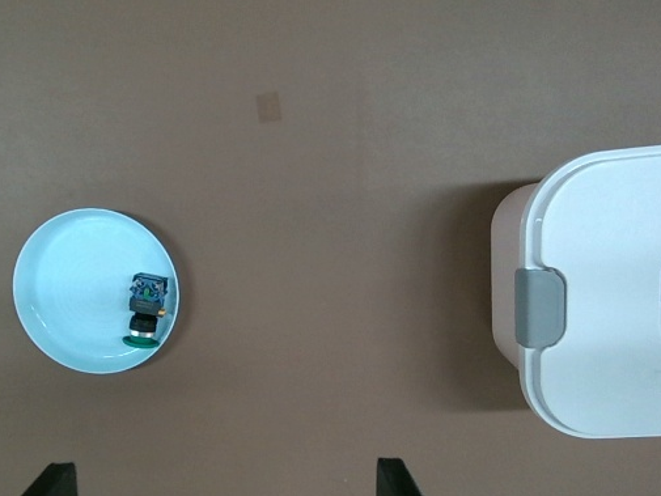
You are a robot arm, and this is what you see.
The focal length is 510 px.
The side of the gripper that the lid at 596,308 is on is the right.
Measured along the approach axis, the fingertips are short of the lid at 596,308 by 23.8cm.
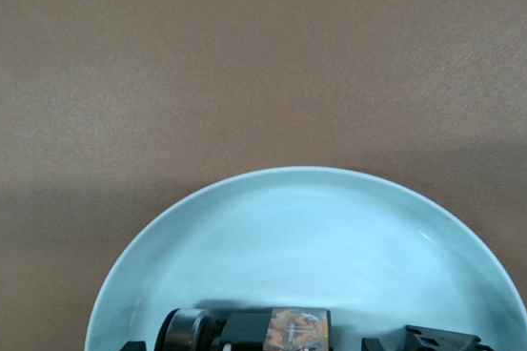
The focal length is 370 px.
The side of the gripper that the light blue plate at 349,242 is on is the right.
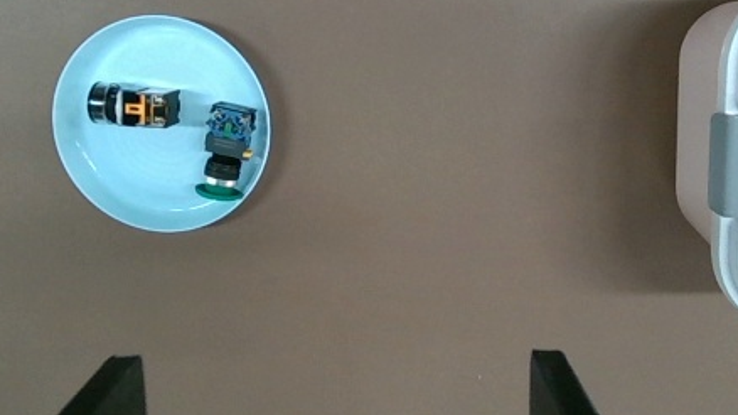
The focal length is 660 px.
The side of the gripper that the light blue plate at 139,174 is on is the left.
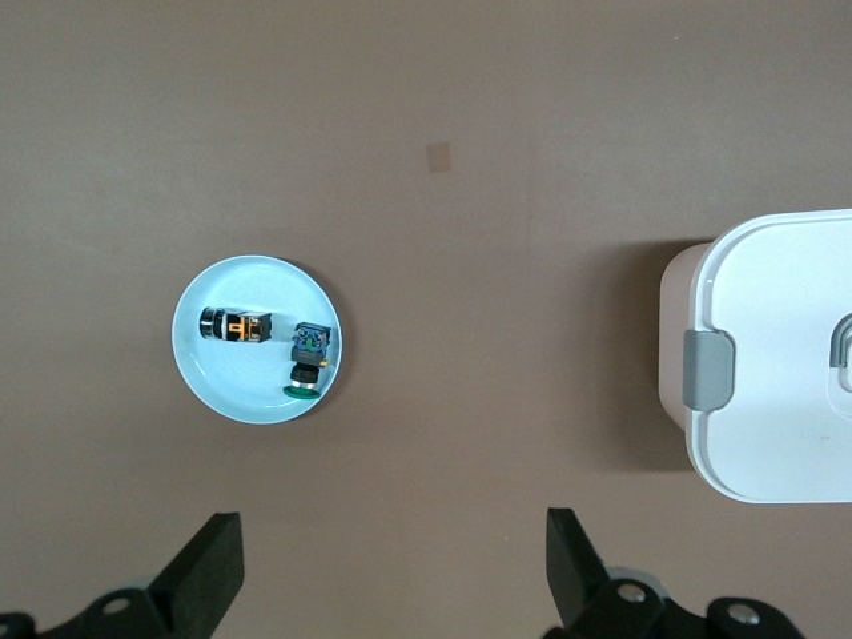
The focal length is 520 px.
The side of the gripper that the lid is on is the right.
